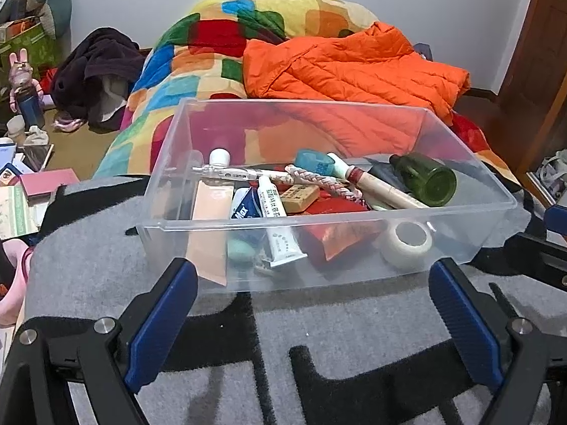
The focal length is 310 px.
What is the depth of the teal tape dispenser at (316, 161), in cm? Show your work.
Physical span: about 3.8 cm
Endpoints: (295, 155), (334, 167)
Span in pixels = sqrt((334 - 295)^2 + (167 - 155)^2) = 41 px
Distance from the camera = focal length * physical span / span in pixels = 310 * 3.8 / 41 = 28.7 cm
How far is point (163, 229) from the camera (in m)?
0.14
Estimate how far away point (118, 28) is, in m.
1.34
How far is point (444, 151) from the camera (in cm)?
28.9
